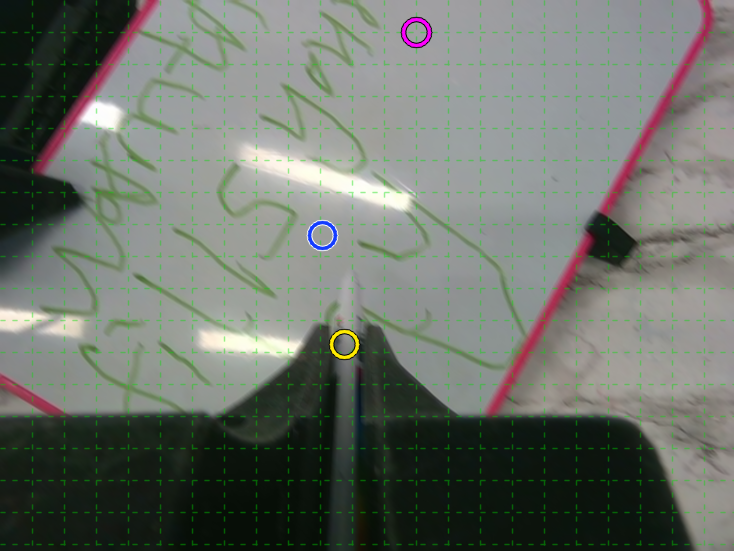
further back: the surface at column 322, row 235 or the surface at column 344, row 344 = surface at column 322, row 235
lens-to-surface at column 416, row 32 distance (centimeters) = 27
